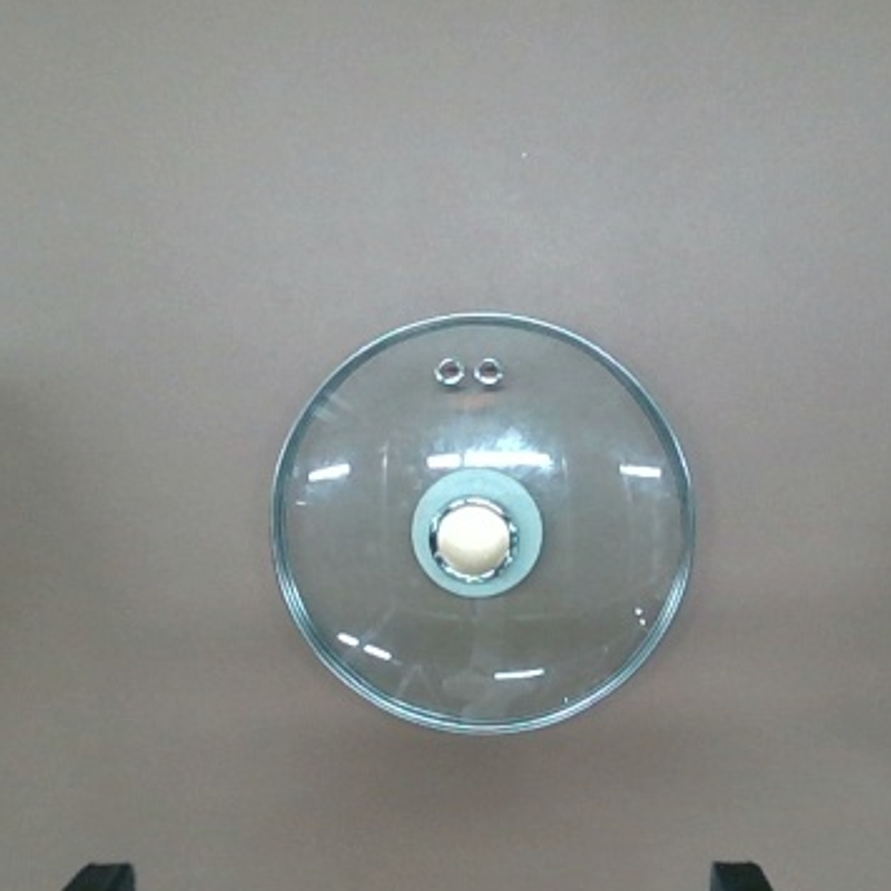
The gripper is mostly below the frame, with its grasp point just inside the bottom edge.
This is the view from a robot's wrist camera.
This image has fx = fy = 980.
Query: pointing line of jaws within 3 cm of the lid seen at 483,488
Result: nope
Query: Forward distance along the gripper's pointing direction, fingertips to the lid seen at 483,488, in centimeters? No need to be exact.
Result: 37
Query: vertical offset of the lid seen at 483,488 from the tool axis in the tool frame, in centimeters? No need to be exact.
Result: 5 up
